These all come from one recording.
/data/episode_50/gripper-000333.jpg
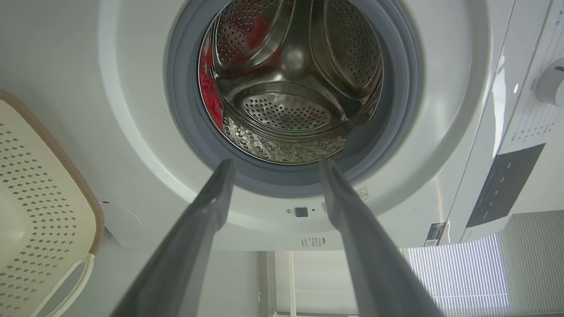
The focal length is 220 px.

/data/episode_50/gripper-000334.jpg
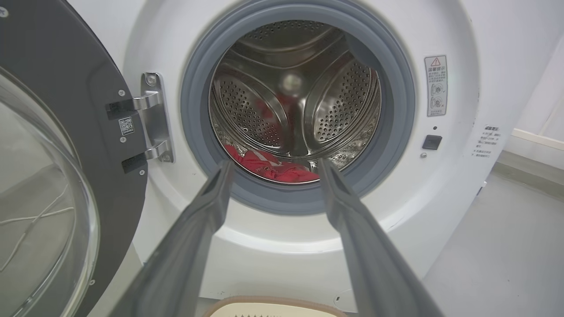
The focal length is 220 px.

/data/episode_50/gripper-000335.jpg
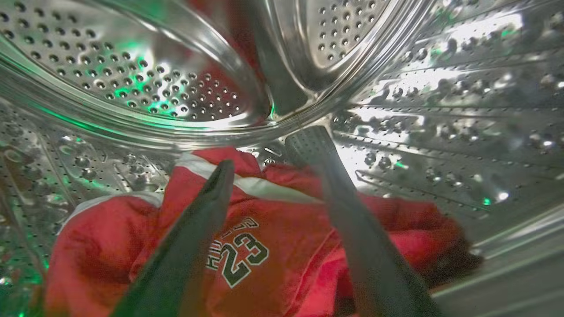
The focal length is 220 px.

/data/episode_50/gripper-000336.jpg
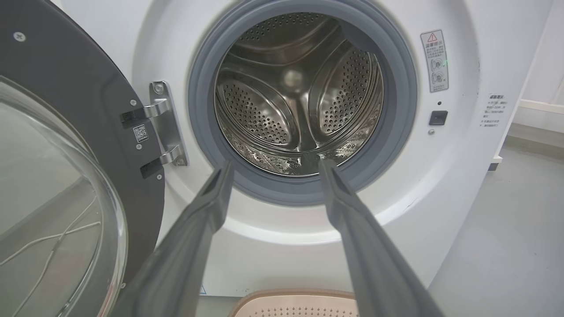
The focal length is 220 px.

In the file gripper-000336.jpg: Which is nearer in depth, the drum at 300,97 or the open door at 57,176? the open door
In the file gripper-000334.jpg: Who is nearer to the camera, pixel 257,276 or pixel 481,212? pixel 257,276
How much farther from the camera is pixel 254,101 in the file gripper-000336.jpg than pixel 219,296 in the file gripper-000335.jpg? 23.2 inches
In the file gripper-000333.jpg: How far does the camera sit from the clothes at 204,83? ~16.2 inches
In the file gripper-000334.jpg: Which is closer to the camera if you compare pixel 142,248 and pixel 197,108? pixel 197,108
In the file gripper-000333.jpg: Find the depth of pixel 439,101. ~11.0 inches
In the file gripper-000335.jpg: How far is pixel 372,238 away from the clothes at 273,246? ~4.1 inches
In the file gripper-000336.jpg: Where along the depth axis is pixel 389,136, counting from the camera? ~13.5 inches
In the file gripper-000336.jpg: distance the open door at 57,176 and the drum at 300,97 ~23.7 inches
